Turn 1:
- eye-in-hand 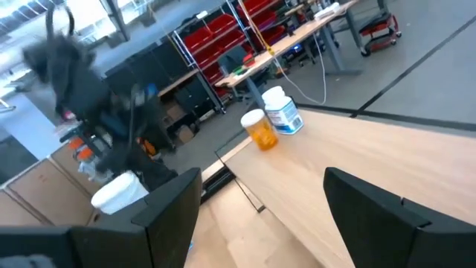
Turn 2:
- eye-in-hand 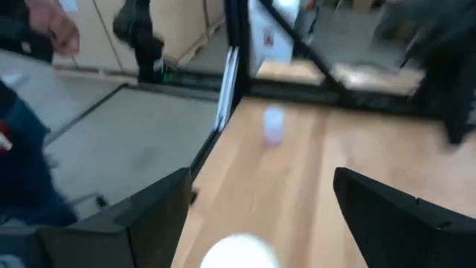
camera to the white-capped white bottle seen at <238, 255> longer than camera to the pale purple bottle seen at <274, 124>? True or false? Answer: False
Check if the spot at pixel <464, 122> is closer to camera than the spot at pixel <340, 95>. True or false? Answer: True
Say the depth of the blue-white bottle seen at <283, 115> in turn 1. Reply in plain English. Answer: Estimated at 0.43 m.
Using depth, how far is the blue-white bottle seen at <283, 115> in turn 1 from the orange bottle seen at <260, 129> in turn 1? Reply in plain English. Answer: Roughly 0.05 m in a straight line.
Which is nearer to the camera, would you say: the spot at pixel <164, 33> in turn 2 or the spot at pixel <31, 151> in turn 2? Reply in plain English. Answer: The nearer one is the spot at pixel <31, 151> in turn 2.
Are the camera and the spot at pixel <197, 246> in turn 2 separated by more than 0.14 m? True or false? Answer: True
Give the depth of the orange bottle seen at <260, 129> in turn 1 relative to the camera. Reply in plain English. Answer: The depth is 0.43 m.
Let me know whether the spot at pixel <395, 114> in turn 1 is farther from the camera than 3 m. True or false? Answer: False
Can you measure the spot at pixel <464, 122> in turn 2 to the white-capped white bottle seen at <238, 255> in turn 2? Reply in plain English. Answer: About 0.19 m apart.
